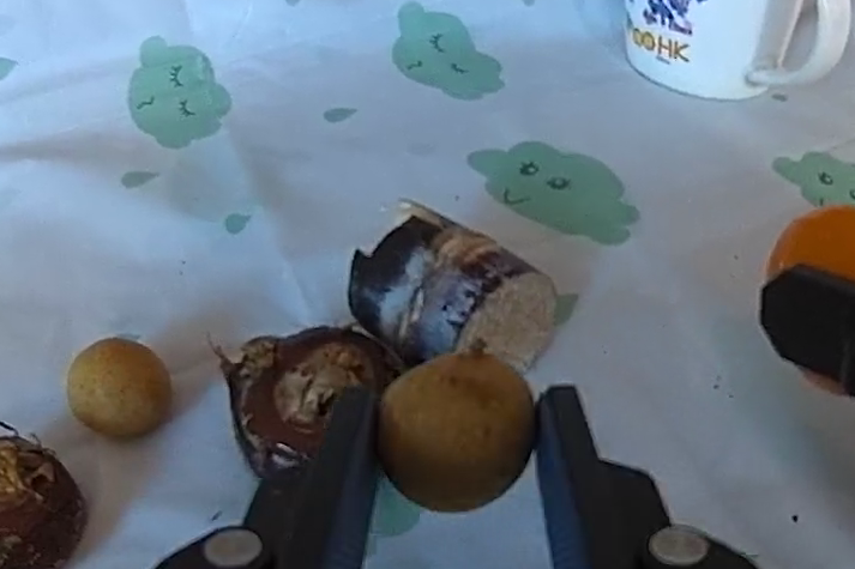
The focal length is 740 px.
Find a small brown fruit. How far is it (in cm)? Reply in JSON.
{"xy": [457, 445], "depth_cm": 10.6}
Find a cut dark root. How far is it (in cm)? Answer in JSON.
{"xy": [455, 286], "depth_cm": 16.6}
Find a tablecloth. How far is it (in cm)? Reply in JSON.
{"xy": [239, 185], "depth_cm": 24.8}
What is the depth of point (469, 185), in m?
0.251
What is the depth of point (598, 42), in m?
0.349
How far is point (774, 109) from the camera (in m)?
0.300
